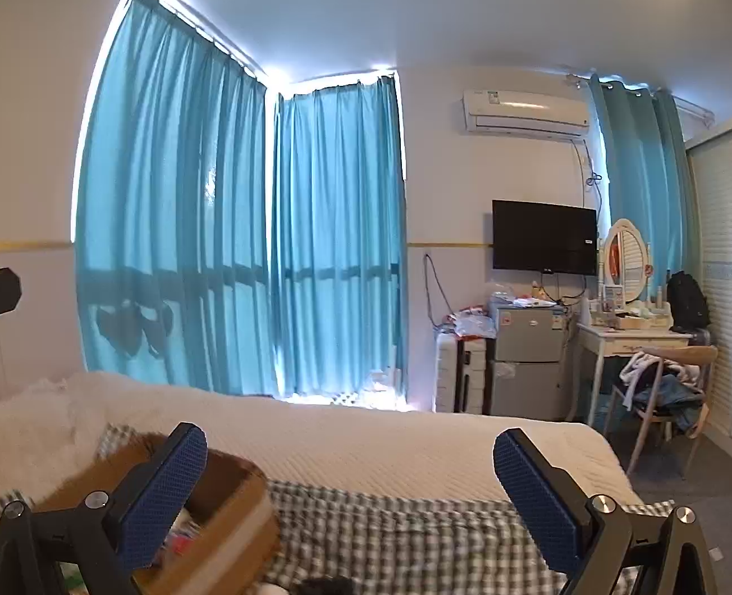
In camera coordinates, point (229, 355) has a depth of 1.834 metres.
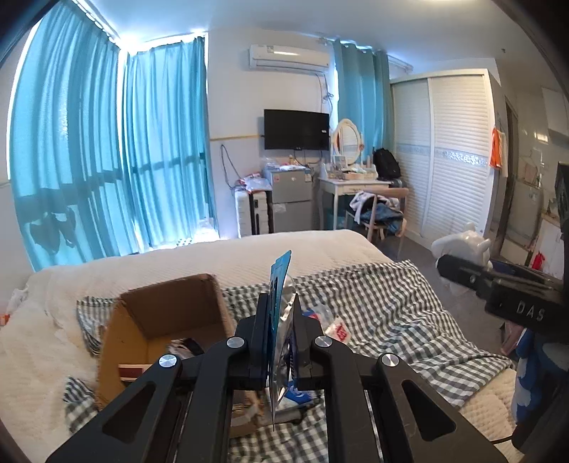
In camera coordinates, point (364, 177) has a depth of 2.120 metres.
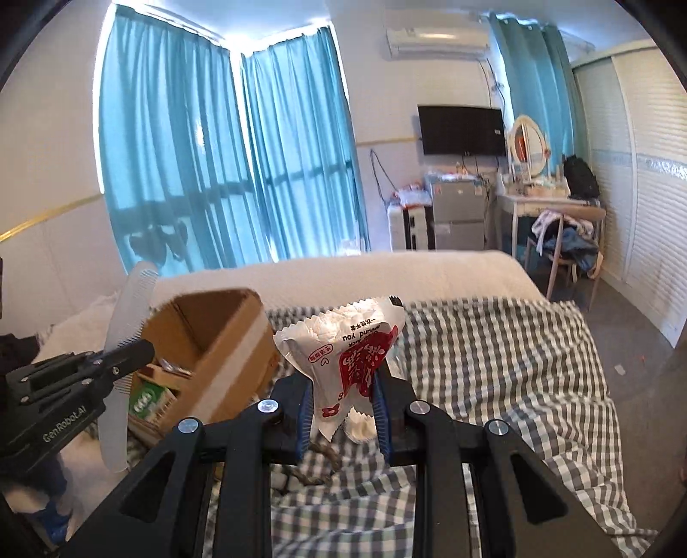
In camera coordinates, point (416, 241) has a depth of 1.776 metres.
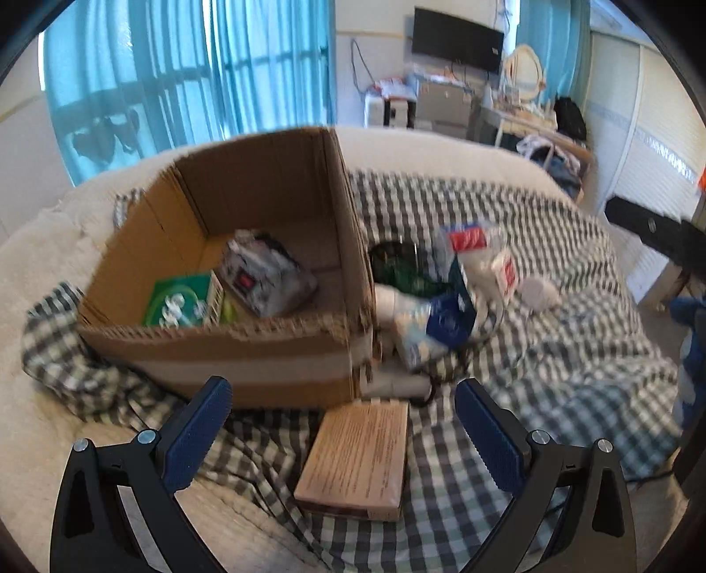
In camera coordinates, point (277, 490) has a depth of 0.176 metres.
